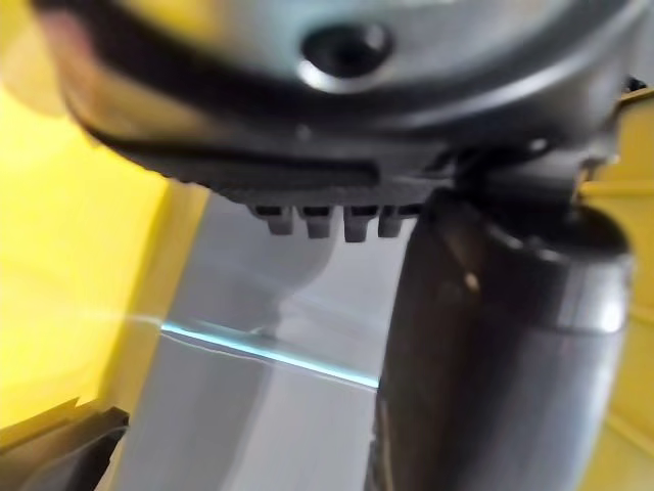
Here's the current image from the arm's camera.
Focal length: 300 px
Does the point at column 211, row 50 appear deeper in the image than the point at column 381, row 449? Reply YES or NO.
NO

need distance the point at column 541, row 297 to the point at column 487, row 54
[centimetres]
About 3.5 cm, straight-line.

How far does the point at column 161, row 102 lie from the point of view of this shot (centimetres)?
Roughly 4.5 cm from the viewpoint.

